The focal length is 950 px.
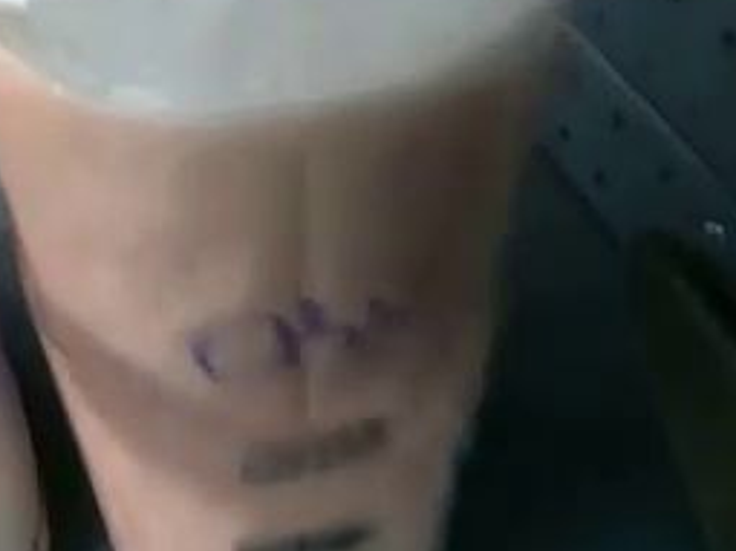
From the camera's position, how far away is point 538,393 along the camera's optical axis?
0.993 ft

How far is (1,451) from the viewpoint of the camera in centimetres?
19.6

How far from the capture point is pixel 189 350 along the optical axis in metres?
0.127

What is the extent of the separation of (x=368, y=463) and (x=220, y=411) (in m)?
0.030

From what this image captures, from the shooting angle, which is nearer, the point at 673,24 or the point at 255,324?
the point at 255,324

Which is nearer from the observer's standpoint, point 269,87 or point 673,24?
point 269,87

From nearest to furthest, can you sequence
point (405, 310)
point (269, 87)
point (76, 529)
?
point (269, 87)
point (405, 310)
point (76, 529)

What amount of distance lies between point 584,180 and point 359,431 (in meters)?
0.230

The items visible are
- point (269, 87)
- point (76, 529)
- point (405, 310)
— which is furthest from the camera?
point (76, 529)

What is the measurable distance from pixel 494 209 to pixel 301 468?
0.053m

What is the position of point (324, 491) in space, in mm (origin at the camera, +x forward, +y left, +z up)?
(159, 8, -36)

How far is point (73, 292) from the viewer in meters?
0.125

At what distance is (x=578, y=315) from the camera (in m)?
0.324

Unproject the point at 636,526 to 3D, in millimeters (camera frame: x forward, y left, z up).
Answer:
(278, -72, -69)

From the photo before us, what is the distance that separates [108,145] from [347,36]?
28 millimetres

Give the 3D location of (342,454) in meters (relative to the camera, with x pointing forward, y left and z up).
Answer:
(0.151, 0.005, -0.028)

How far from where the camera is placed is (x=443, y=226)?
0.400ft

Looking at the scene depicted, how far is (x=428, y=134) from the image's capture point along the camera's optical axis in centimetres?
10.8

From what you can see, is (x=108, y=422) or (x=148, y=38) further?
(x=108, y=422)

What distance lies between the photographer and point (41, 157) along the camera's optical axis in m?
0.107

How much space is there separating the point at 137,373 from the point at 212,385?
0.011 metres

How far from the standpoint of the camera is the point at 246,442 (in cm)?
14.4

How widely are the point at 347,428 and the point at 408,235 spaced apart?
0.132 ft
